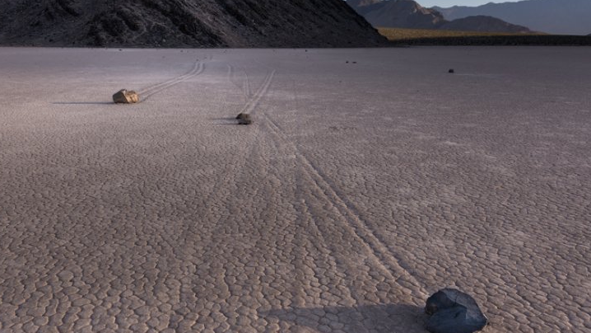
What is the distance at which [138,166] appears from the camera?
17.0 feet

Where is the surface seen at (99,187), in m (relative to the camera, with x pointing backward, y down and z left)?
(-4.47, 0.17, 1.63)

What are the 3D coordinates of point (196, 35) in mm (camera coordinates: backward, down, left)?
(-50084, -11503, 8972)

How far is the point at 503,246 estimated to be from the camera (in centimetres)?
355

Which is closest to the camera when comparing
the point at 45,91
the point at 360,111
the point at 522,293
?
the point at 522,293

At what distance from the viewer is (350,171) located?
5297mm

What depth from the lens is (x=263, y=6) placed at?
59.6 metres

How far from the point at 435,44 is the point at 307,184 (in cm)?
6870

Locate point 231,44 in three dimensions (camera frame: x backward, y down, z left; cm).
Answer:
(-5115, -1085, 593)

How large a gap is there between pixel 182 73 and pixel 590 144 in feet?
39.7

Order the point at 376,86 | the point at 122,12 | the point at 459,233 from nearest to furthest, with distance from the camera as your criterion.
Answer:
the point at 459,233 → the point at 376,86 → the point at 122,12

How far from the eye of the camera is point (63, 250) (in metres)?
3.19

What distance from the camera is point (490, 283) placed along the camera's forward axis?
3033 millimetres

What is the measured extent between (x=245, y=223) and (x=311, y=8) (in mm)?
63935

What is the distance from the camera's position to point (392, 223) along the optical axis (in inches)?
154

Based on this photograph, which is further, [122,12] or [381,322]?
[122,12]

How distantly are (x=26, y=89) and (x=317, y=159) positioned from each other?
27.6 feet

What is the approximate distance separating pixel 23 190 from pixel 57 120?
3511mm

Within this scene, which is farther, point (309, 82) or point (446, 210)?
point (309, 82)

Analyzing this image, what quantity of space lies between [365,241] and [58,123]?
532cm

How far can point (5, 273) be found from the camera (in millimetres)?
2843

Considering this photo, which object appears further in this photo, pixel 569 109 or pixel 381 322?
pixel 569 109

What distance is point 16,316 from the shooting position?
7.95ft
